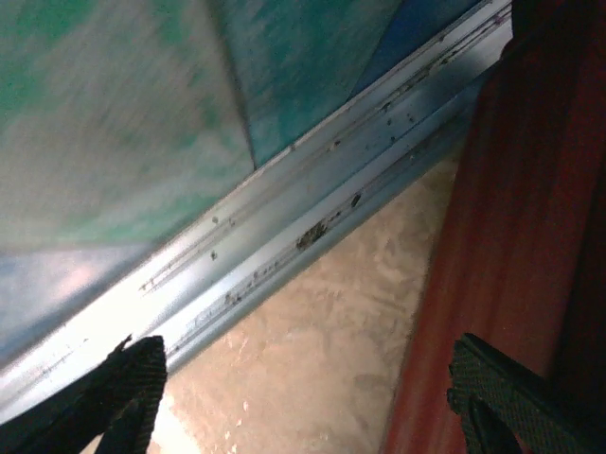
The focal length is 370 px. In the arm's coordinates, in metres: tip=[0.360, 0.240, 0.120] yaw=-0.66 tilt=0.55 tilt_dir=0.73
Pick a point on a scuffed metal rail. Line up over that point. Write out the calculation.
Scuffed metal rail: pixel (284, 227)
Where the gripper would land: (286, 300)
Error right in the picture ≈ 0.000 m
Error up in the picture ≈ 0.041 m
Picture right, in the arm's axes = (cos(yaw), sin(yaw)) = (cos(-0.66), sin(-0.66)) = (0.790, -0.613)
Picture up, in the arm's axes = (-sin(yaw), cos(yaw)) = (0.613, 0.790)
Move = error right * picture right + error up * picture up = 0.000 * (0.790, -0.613) + 0.041 * (0.613, 0.790) = (0.025, 0.032) m
Target = tip + move = (0.360, 0.240) + (0.025, 0.032) = (0.385, 0.272) m
Distance to move = sqrt(0.025^2 + 0.032^2) = 0.041 m
Lined up already (within 0.02 m)? 0.041 >= 0.02, so no
